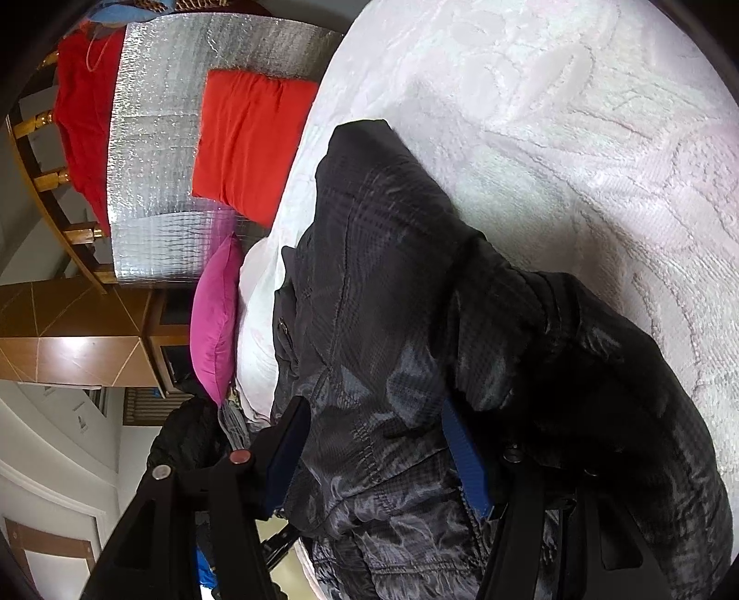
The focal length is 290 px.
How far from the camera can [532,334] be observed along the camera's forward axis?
8.3 centimetres

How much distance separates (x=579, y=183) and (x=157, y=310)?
1.221 metres

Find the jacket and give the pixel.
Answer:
[393,277]

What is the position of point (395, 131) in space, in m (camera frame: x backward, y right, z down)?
(-0.176, 0.016, -0.145)

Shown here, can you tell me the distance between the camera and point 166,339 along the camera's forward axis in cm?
85.5

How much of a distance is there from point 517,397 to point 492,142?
12.1 centimetres

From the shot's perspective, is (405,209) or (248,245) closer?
(405,209)

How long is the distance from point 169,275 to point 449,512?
1168 mm

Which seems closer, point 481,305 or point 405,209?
point 481,305

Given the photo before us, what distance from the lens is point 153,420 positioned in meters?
3.520

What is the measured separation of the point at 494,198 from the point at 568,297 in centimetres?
6.8

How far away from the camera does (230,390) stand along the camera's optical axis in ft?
2.544

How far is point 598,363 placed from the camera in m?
0.078

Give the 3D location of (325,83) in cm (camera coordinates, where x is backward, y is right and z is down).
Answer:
(-36.0, -8.6, -42.8)

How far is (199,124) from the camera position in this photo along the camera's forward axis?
0.553m

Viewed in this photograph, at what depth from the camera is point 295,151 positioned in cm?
52.4

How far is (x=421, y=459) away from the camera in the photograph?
5.43 inches

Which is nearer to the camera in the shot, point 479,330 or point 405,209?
point 479,330

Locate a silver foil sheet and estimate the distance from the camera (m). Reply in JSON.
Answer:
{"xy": [175, 152], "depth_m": 0.581}
